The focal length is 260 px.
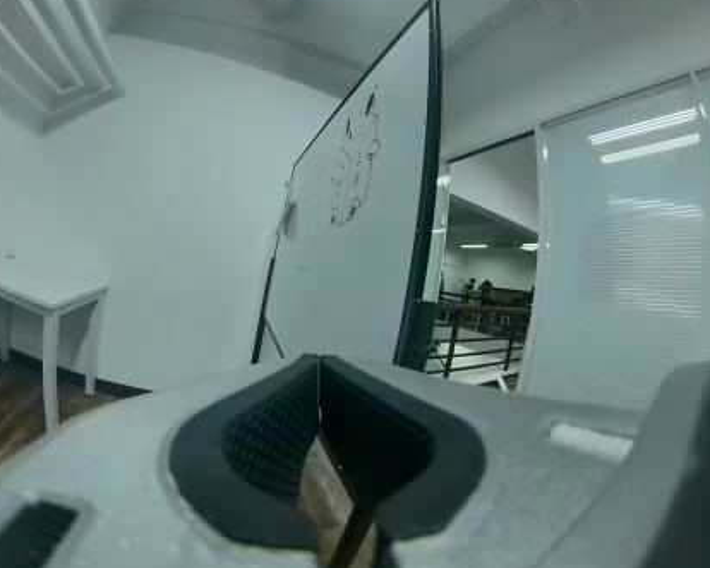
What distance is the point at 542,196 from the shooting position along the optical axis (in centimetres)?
155.9

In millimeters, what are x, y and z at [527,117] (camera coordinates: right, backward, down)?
(1439, -1643, -1244)

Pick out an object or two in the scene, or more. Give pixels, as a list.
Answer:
- whiteboard (352,223)

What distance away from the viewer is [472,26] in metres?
1.66

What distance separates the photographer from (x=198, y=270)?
4.845 feet

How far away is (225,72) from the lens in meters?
1.33

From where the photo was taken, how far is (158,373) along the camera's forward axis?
1439 mm

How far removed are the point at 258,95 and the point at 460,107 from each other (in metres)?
1.97

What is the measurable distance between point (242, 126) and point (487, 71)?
7.687ft

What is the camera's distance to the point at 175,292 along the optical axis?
56.27 inches

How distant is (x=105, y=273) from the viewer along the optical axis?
3.921 ft

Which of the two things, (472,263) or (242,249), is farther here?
(472,263)

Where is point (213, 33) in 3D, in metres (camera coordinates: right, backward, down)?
(-1.105, -1.279, -1.995)

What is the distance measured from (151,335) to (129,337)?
0.503ft

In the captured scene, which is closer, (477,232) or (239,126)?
(239,126)

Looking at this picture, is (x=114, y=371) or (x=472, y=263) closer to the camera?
(x=114, y=371)

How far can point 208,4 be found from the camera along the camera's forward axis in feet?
3.87

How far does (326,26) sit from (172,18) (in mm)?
1433
